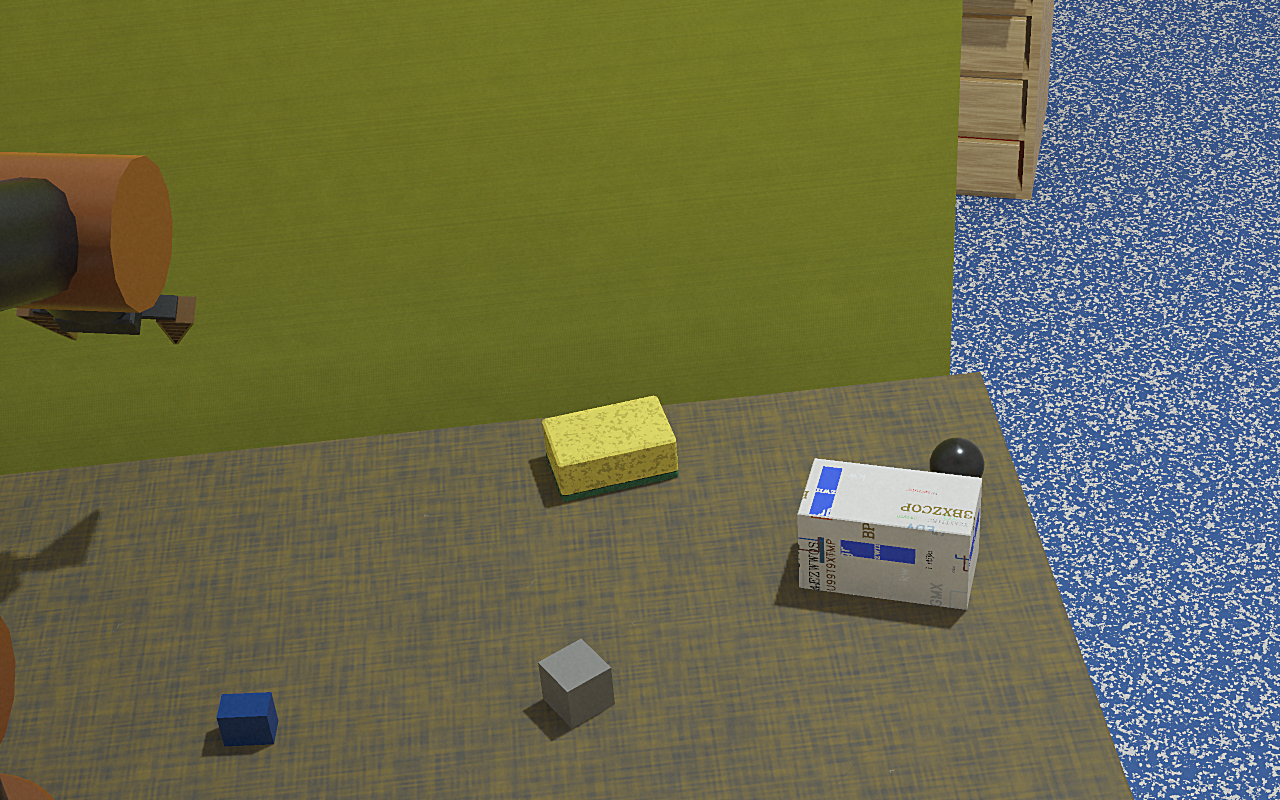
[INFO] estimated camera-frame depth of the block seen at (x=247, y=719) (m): 1.45
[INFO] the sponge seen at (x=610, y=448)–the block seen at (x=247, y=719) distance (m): 0.36
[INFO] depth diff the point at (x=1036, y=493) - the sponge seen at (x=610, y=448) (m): 1.09
